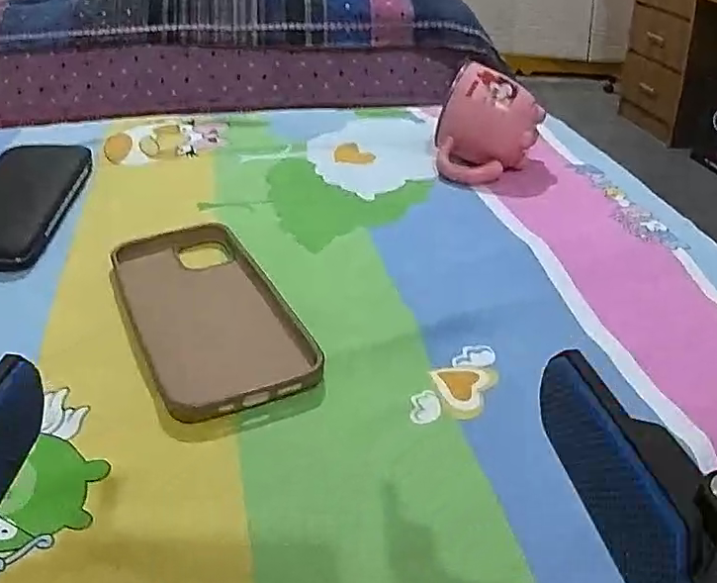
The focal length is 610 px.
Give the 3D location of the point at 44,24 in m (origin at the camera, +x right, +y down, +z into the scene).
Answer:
(-0.622, -0.517, 1.013)

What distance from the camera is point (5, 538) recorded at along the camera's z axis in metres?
0.192

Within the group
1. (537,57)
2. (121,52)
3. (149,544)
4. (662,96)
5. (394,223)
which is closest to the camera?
(149,544)

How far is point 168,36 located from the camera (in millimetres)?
1055

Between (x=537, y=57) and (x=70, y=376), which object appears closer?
(x=70, y=376)

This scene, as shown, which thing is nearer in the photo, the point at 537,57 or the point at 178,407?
the point at 178,407

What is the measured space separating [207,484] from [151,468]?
0.079 feet

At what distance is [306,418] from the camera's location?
26.4 cm

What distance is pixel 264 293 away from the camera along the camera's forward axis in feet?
1.076

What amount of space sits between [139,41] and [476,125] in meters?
0.854

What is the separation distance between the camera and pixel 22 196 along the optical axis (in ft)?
1.227

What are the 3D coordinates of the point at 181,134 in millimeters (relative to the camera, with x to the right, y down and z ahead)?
(-149, -132, 490)

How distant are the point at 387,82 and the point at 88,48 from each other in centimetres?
60.2

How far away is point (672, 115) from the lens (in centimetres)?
198.4

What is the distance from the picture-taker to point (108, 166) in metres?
0.450

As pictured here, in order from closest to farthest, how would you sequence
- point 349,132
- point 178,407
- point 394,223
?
point 178,407 → point 394,223 → point 349,132

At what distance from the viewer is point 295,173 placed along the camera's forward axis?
459 millimetres

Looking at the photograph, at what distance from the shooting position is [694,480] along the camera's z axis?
78mm

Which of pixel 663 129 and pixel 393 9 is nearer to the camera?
pixel 393 9

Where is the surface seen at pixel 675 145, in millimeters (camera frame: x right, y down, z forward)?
(1197, -487, 2017)

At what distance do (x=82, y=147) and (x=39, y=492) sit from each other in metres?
0.311

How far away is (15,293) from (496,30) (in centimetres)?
265.8

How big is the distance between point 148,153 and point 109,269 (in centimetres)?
15.8
